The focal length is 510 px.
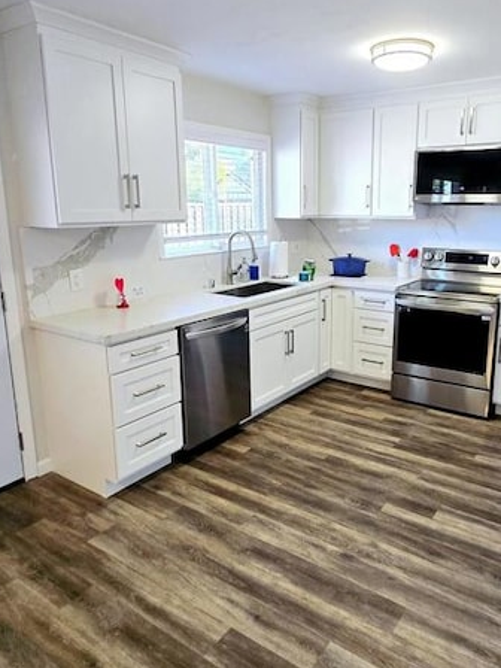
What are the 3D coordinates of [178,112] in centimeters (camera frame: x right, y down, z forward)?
(-43, -141, 328)

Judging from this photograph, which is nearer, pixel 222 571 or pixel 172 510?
pixel 222 571

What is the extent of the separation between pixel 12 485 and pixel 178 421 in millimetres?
971

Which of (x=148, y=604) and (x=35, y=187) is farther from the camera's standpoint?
(x=35, y=187)

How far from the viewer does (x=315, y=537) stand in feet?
8.13

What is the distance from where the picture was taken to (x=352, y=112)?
4.18m

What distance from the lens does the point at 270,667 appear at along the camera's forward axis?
1.82 m

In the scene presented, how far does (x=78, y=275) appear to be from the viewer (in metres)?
3.23

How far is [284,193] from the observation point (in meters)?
4.44

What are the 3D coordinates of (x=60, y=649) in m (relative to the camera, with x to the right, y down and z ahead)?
(-0.67, 1.14, 1.99)

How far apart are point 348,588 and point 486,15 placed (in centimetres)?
274

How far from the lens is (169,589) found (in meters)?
2.23

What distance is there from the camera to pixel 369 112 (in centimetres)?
409

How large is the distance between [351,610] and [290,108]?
375 centimetres

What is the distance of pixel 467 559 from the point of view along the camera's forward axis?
88.3 inches

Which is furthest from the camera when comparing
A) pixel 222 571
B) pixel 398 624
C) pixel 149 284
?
pixel 149 284

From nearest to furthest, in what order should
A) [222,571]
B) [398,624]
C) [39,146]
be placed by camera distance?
[398,624], [222,571], [39,146]

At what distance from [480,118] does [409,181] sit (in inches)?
27.3

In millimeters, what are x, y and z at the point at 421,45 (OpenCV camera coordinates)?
(976, -1632, 2733)

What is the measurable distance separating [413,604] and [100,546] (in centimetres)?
144

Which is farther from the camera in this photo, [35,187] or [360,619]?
[35,187]

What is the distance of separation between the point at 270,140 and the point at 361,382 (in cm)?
227

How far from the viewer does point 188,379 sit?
3.19 metres
